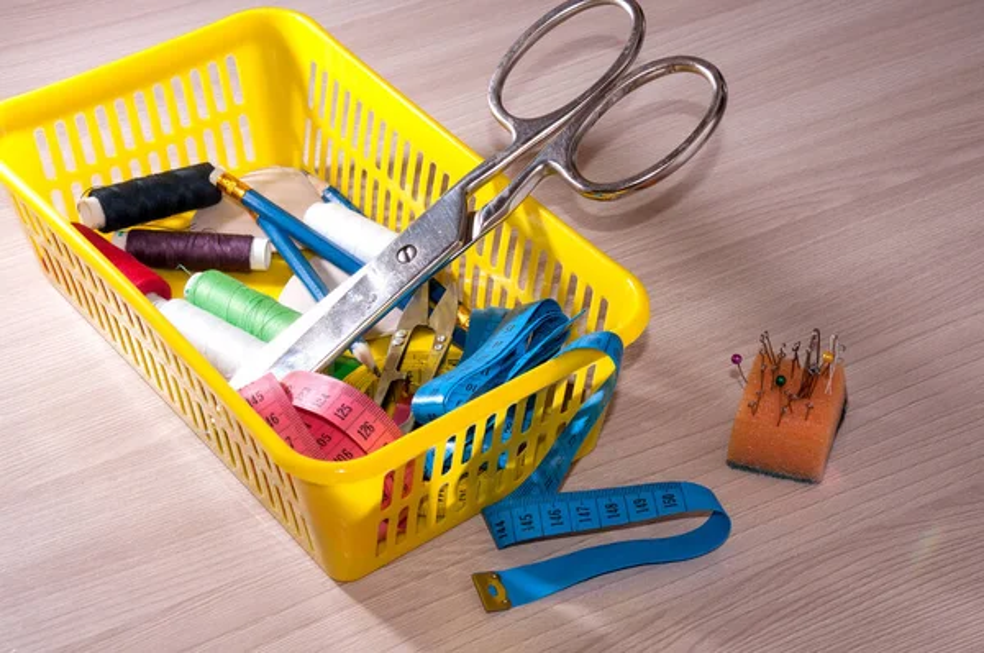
- How long is the green thread spool located at (250, 310) in centimetres? A rough figure will do.
- Roughly 7 cm.
- Let me know the length of the black thread spool located at (195, 250). I need it in centimetres. A rough figure will do.
- Roughly 6 cm.
- What is the direct line distance between the green thread spool located at (250, 310) and the pink measuring tape located at (320, 415) in centimetres? A rough figure will do.
- Roughly 9 cm.
